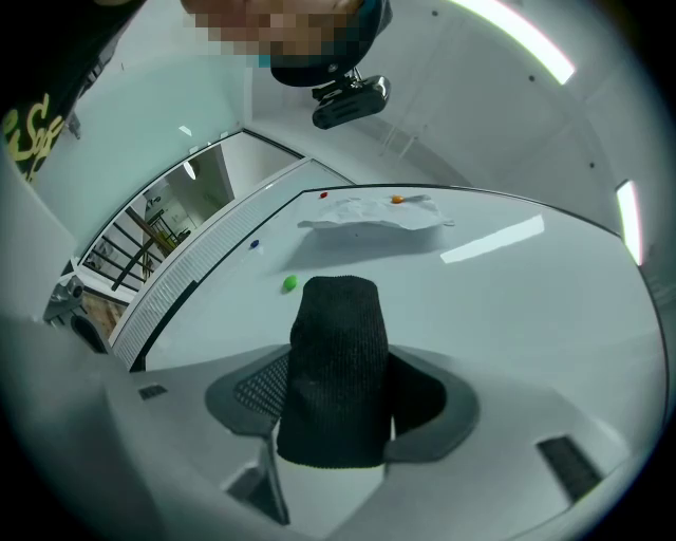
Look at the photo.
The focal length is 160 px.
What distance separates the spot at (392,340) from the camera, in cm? It's about 15.7 centimetres away.
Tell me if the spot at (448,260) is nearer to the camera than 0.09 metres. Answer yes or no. no
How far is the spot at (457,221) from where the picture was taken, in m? I'd say 0.241 metres.
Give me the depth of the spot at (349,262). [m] Maybe 0.258 metres.
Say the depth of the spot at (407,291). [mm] The spot at (407,291) sits about 190 millimetres away.
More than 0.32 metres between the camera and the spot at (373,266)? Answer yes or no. no
